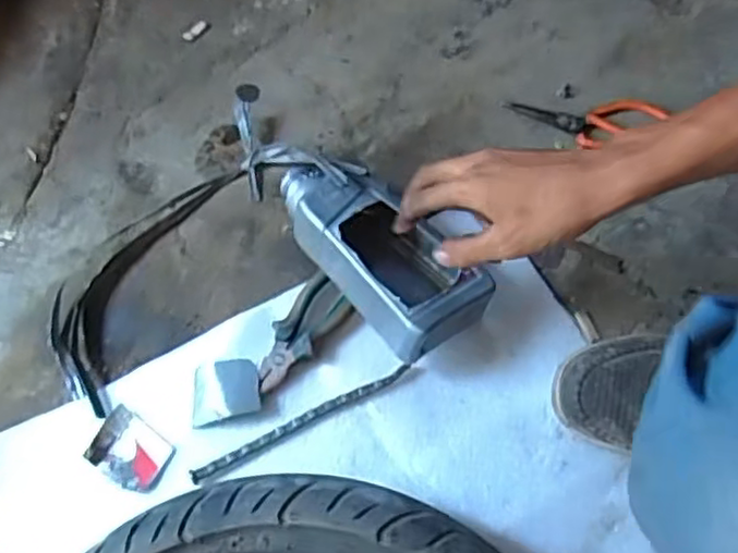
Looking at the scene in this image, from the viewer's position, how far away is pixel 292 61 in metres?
0.813

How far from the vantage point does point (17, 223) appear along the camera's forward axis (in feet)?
2.461

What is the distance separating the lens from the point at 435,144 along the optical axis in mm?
767

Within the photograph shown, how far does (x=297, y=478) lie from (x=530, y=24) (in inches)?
21.88

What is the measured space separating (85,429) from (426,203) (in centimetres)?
37.4

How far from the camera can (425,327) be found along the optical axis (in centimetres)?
60.1

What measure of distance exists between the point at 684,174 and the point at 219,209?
0.456m

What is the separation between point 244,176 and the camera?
0.758 m

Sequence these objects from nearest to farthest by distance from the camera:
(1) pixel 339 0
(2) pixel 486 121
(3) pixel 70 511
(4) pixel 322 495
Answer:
(4) pixel 322 495
(3) pixel 70 511
(2) pixel 486 121
(1) pixel 339 0

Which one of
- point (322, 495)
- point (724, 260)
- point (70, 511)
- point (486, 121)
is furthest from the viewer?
point (486, 121)

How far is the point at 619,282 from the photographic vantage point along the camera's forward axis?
690 mm

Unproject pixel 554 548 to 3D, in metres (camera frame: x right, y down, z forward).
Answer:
(0.152, 0.224, 0.595)

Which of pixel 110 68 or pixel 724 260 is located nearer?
pixel 724 260

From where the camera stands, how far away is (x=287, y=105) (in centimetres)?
79.5

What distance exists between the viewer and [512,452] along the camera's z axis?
24.77 inches

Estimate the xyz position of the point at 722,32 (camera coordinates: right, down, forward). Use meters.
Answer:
(0.385, -0.267, 0.787)

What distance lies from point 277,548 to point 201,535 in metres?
0.057

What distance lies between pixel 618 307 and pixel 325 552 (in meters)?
0.351

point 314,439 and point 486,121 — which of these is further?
point 486,121

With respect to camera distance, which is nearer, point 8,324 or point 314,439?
point 314,439

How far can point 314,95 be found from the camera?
79.4 centimetres

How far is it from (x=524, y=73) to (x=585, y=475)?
425mm

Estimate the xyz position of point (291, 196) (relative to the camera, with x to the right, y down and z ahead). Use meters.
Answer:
(-0.073, -0.076, 0.687)
